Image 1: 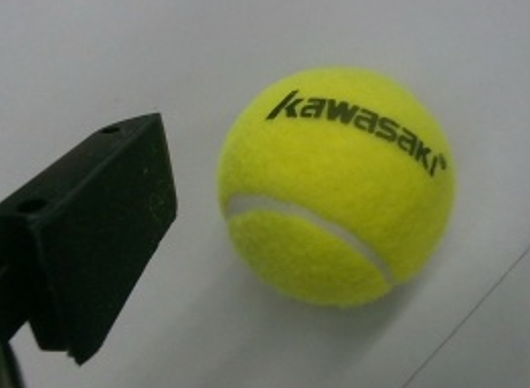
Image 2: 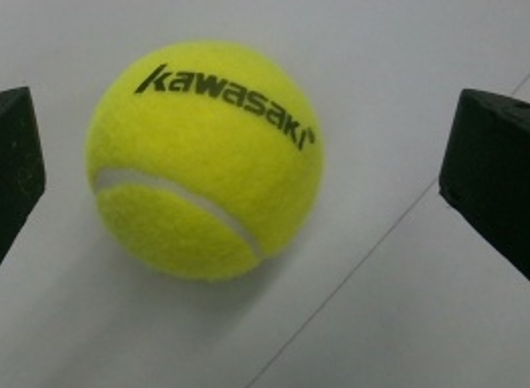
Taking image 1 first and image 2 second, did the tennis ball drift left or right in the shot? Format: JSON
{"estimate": "left"}
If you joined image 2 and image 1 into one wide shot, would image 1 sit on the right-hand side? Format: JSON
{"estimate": "no"}
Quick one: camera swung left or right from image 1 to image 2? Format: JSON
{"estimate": "right"}
